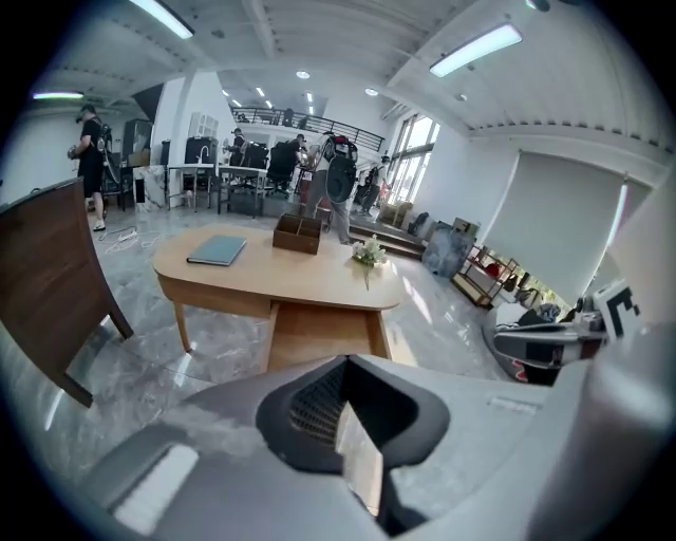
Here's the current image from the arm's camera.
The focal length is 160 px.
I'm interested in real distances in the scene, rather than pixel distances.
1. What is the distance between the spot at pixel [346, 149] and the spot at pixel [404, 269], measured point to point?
1.60 m
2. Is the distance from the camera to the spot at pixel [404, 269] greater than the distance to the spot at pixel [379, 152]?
no
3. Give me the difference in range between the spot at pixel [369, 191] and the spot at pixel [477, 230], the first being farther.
1.41 m
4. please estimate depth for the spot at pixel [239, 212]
2.36 m
